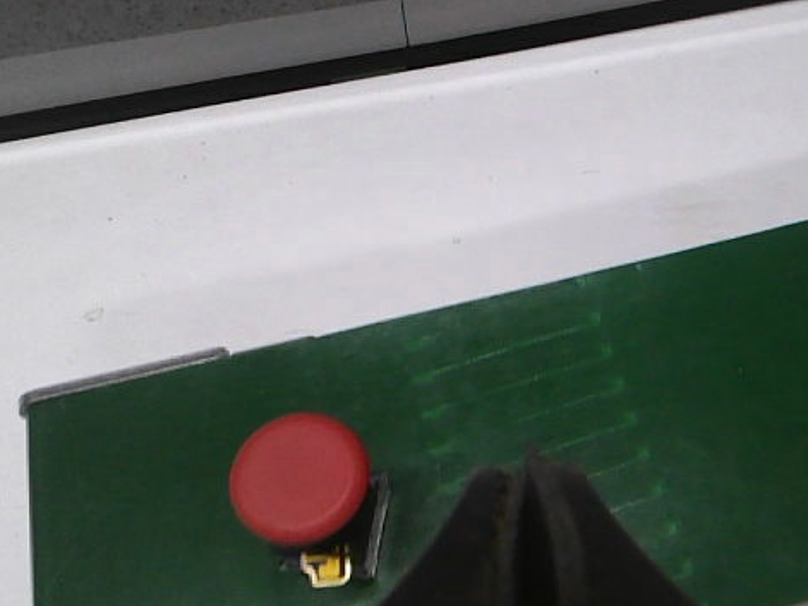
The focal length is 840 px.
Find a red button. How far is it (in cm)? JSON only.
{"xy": [299, 478], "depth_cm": 25.8}
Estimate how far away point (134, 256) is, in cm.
42.5
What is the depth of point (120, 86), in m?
0.45
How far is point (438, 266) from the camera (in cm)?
42.5
